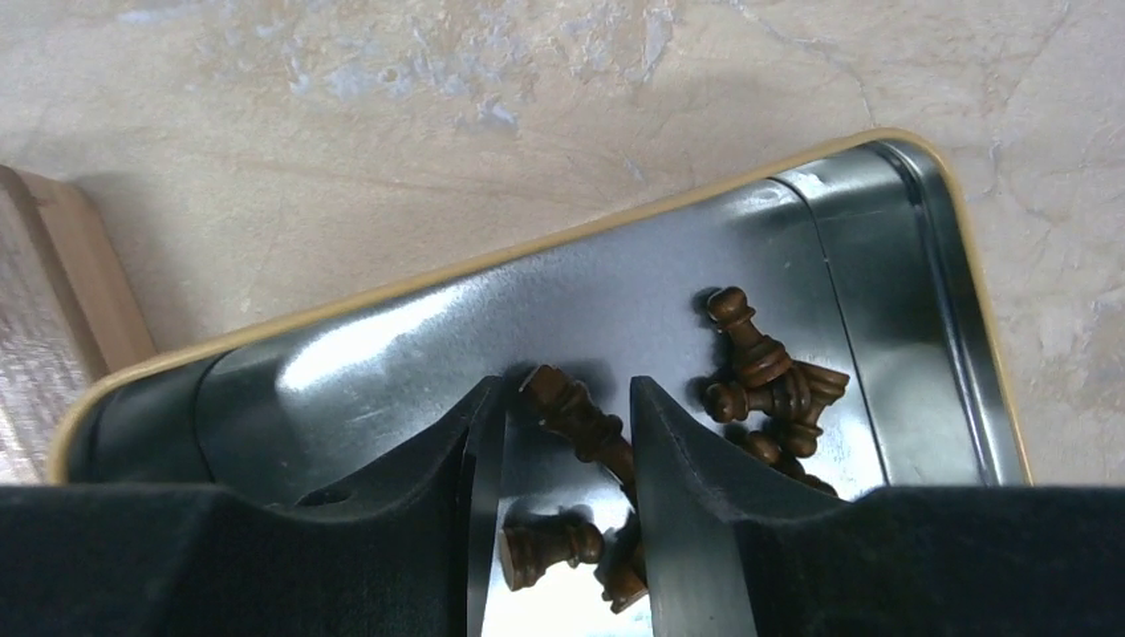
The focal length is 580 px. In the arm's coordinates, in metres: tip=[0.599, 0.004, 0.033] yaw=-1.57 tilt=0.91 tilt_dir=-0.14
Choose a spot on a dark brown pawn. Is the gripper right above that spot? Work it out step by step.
Dark brown pawn: at (560, 540)
Going straight down, the gripper lands at: (565, 385)
Gap right in the image ~ 0.000 m
Gap up in the image ~ -0.044 m
Image right, in the arm's axes = (cos(yaw), sin(yaw)) = (cos(-1.57), sin(-1.57)) = (0.001, -1.000)
Image up, in the arm's axes = (-sin(yaw), cos(yaw)) = (1.000, 0.001)
Move = gap right * image right + gap up * image up = 0.000 * (0.001, -1.000) + (-0.044) * (1.000, 0.001) = (-0.044, 0.000) m
New position = tip + move = (0.599, 0.004) + (-0.044, 0.000) = (0.555, 0.004) m
Distance to move = sqrt((-0.044)**2 + 0.000**2) = 0.044 m
Lined up (within 0.02 m)? 0.044 >= 0.02, so no
